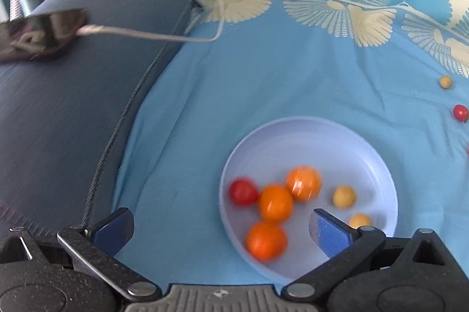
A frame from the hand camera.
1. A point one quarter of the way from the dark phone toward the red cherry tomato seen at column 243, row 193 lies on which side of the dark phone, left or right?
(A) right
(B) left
(A)
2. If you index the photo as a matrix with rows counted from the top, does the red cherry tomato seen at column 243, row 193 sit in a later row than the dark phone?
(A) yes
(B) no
(A)
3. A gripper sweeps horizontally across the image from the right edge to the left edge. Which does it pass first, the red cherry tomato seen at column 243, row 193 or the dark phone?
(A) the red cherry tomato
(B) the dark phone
(A)
